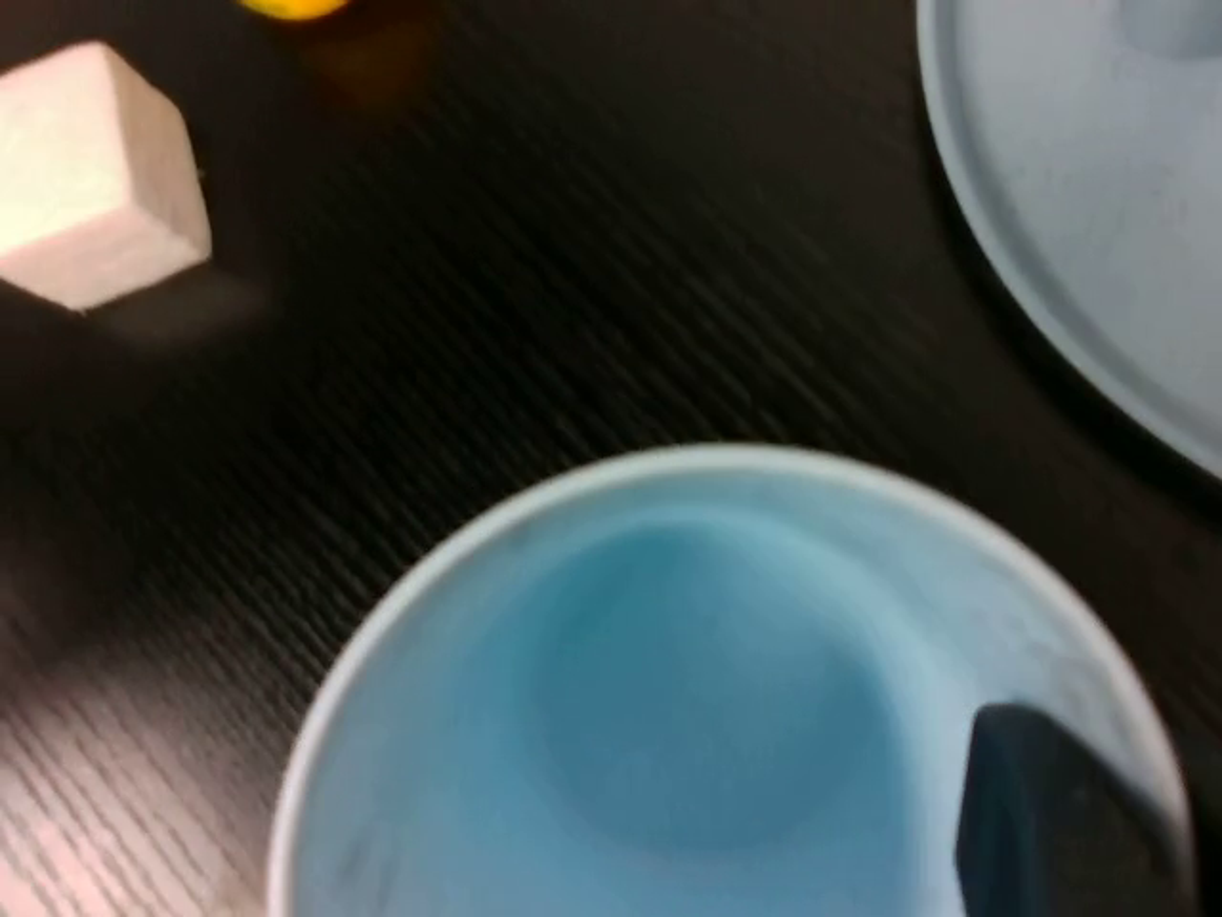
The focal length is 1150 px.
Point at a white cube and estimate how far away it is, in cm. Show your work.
Position in the image: (96, 182)
Opposite edges: (105, 44), (105, 302)
Span in pixels = 302 - 44 = 258 px
Actual span ≈ 5.2 cm
Depth = focal length · actual span / span in pixels = 1150 · 5.2 / 258 = 23.2 cm
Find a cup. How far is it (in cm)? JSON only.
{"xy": [669, 709], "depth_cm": 19.0}
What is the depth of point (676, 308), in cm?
22.4
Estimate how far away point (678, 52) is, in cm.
23.4
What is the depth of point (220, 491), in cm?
23.7
